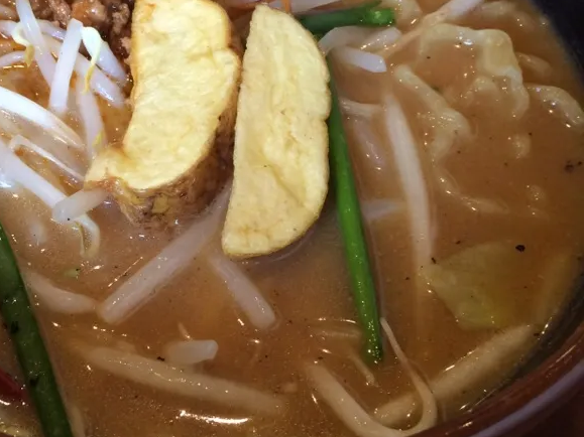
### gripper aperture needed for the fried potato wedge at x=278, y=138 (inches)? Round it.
1in

